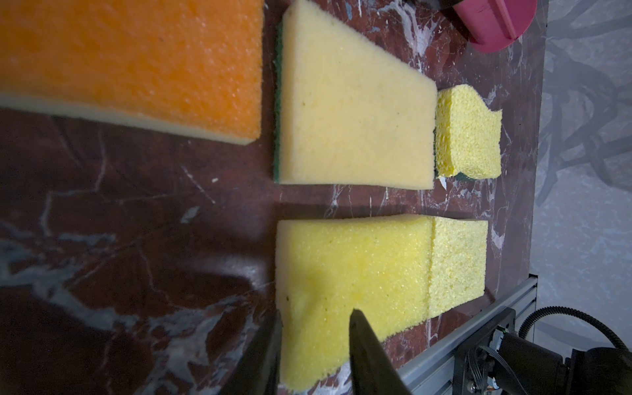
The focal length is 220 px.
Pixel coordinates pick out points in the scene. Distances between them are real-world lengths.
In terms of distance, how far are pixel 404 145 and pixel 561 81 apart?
62.1 cm

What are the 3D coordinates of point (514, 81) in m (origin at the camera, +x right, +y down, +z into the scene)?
(0.301, -0.163, 0.332)

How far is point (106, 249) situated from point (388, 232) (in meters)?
0.129

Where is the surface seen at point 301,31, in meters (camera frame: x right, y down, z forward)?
(-0.005, -0.062, 0.089)

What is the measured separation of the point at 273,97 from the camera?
0.105 meters

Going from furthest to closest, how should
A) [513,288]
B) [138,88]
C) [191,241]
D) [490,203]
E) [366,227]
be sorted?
[513,288]
[490,203]
[366,227]
[191,241]
[138,88]

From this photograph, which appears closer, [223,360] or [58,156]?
[58,156]

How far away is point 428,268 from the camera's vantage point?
16.5 cm

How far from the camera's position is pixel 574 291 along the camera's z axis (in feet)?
1.472

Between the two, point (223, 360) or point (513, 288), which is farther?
point (513, 288)

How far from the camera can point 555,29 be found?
0.488 m

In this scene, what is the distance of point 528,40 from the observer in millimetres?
367

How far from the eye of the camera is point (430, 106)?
0.494 feet

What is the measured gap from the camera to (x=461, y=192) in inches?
9.40

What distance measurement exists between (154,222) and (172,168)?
0.020 meters

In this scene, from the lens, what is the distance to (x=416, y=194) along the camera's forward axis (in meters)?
0.185

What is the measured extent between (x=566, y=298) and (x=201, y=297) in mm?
693

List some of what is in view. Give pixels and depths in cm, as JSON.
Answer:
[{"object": "bright yellow sponge", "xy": [352, 271], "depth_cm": 11.7}]
